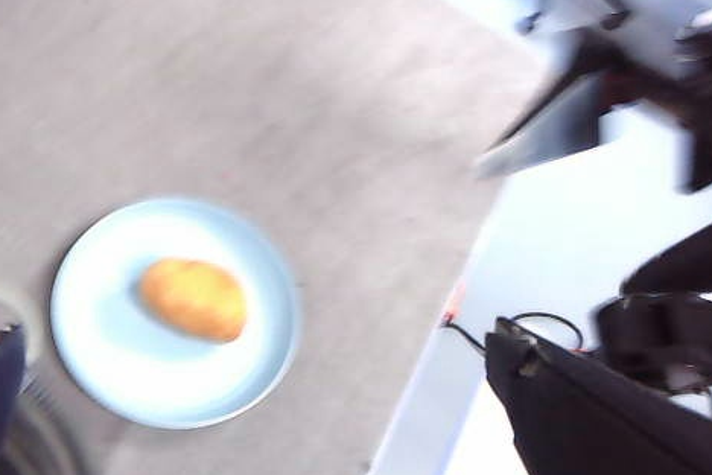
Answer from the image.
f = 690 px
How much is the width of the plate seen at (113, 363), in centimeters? Looks like 19.9 cm.
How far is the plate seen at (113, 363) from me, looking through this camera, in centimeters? It's roughly 53.2 cm from the lens.
